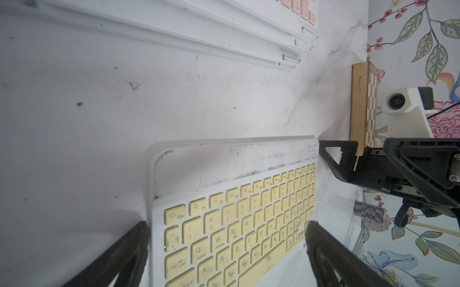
Am I, at my fingertips, closer than 8 inches to the brown-and-cream chessboard at x=360, y=106? Yes or no?

no

How far away is the keys at x=236, y=223 from the hand's fingertips? Reply in plain English.

Right now, the keys at x=236, y=223 is 1.8 inches from the gripper tips.

